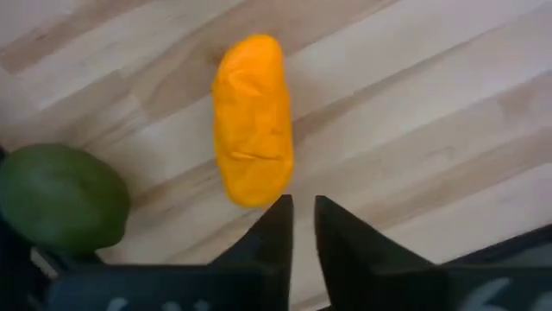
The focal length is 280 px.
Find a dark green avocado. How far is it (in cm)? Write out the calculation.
Location: (59, 198)
Edge pixels: (65, 145), (65, 254)
Size in the image = 254 - 145 = 109 px
Actual size ≈ 7.1 cm
Depth = focal length × actual size / size in the image = 280 × 7.1 / 109 = 18.2 cm
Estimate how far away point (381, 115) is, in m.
0.206
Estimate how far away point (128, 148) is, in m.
0.205
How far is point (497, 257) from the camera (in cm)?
24.8
